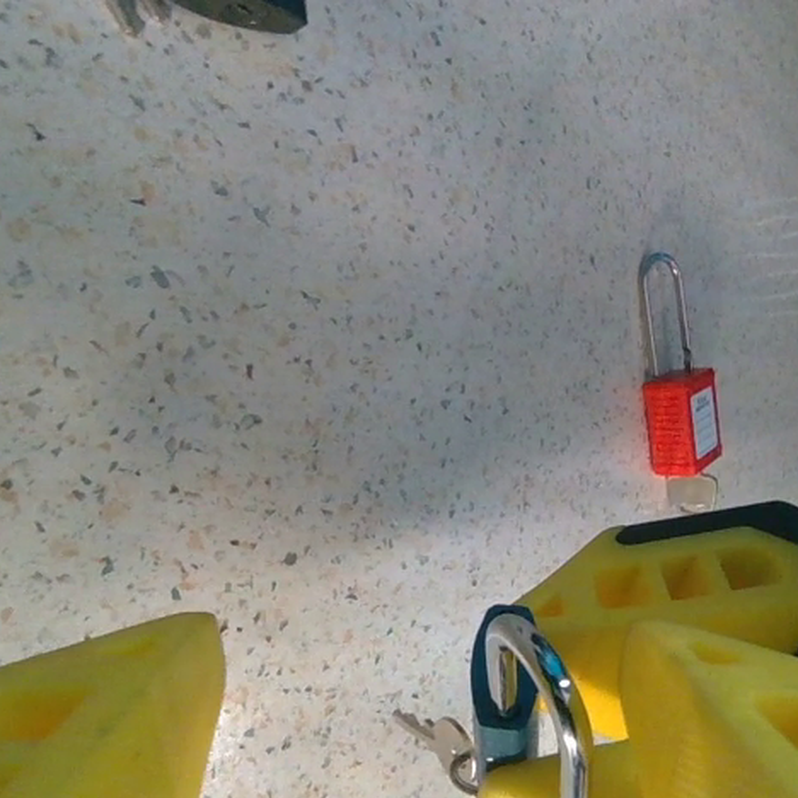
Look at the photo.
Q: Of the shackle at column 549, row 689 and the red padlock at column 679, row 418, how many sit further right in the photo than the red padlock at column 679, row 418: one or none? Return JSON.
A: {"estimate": "none"}
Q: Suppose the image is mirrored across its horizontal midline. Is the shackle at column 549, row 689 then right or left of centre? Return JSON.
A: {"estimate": "right"}
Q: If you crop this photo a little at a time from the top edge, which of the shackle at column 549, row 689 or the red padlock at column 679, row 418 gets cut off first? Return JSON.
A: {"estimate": "the red padlock"}
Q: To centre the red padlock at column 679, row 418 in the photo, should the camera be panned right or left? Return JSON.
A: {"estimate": "right"}
